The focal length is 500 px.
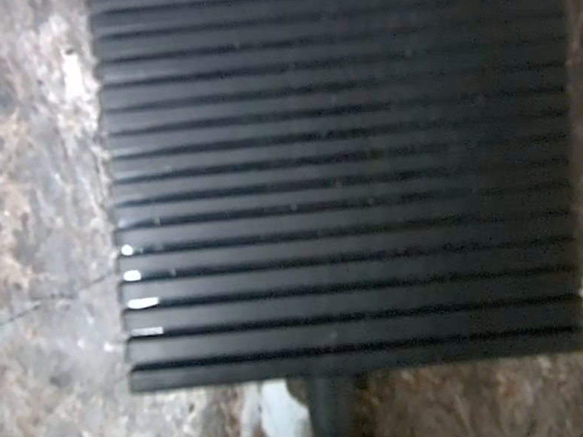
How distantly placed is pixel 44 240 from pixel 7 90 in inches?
1.09

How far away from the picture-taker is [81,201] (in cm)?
10.1

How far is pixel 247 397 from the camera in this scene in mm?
105

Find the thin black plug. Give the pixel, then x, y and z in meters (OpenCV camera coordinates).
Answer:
[327, 407], at (0.007, 0.030, 0.088)

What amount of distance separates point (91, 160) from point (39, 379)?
0.141ft

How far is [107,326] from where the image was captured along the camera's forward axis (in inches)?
4.13

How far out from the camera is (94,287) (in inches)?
4.09

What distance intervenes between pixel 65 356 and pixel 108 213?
0.094ft

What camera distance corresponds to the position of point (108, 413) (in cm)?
10.8

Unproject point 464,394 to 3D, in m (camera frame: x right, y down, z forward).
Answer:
(0.035, 0.033, 0.101)

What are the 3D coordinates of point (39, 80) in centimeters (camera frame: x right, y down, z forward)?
(-4.7, -2.5, 9.8)

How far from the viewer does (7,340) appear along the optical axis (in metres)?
0.107

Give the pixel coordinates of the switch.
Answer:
(335, 123)

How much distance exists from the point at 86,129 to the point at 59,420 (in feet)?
0.182

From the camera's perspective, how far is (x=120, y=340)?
0.105m

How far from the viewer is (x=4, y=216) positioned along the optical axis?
103mm
